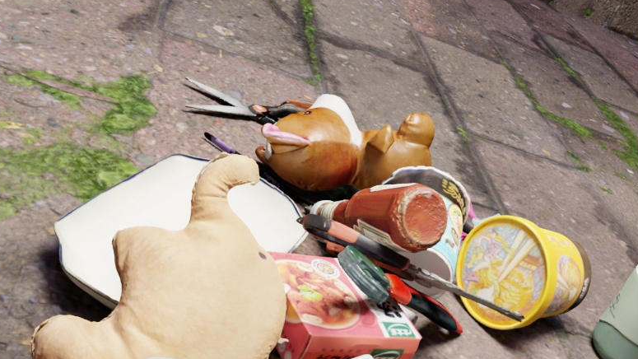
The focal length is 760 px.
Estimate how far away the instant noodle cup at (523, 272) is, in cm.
82.3
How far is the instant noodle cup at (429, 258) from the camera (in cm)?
79.4
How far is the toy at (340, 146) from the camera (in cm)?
85.5
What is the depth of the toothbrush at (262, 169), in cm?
85.0
